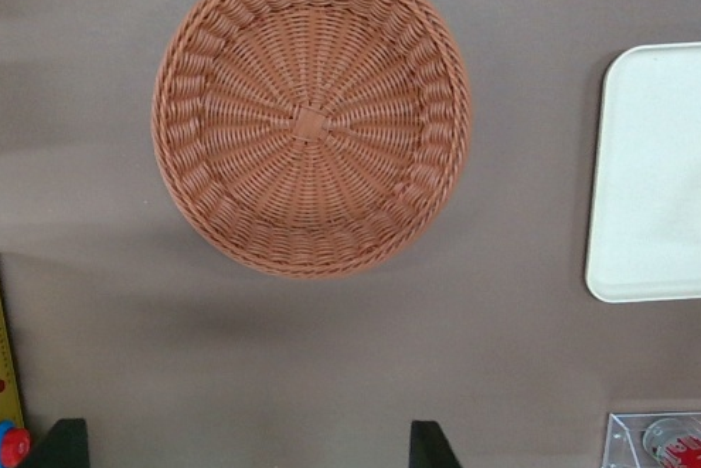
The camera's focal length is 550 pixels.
1. What's the lateral misalignment of the basket near (x=310, y=107) relative to the jaws? Answer in centimeters. A rough figure will do.
Estimate: 3 centimetres right.
2. on the wrist cam picture how far up or down is the basket near (x=310, y=107) from where the fingers aim
Answer in centimeters. A rough figure will do.
I'd say 13 centimetres up.
